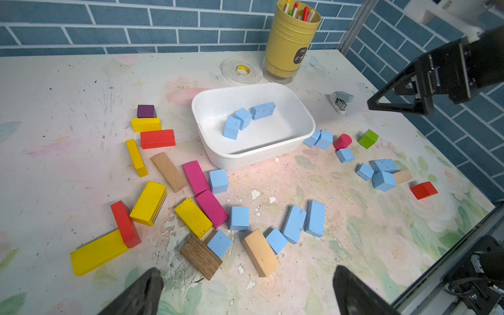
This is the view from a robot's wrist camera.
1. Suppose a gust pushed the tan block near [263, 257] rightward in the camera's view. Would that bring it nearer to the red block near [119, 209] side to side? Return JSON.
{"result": "no"}
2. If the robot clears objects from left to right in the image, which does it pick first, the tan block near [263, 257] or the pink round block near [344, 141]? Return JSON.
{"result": "the tan block"}
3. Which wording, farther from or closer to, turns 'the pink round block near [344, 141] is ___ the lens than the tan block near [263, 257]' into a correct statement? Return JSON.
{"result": "farther from"}
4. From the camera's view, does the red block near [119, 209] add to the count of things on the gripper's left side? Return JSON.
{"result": "yes"}
